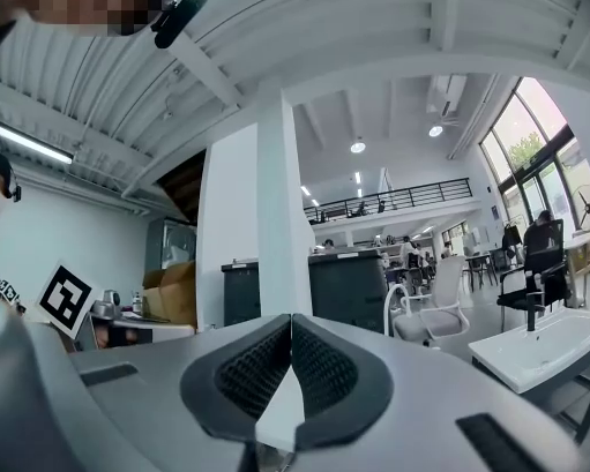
Operator: camera distance: the spot at column 247, row 193 less than the spot at column 389, row 171?
Robot: Yes
Operator: camera distance: the spot at column 351, row 262 less than the spot at column 164, row 245?
Robot: Yes
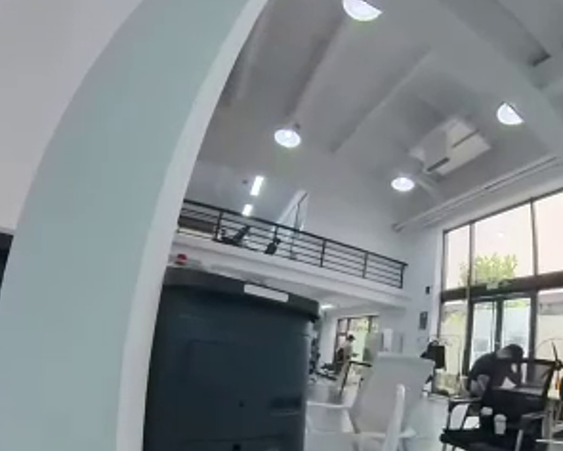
Operator: camera distance: the spot at column 479, row 339 less than the spot at column 334, row 193?
Robot: Yes
Operator: camera distance: the spot at column 504, row 379 less than the spot at column 296, row 344?
Robot: No
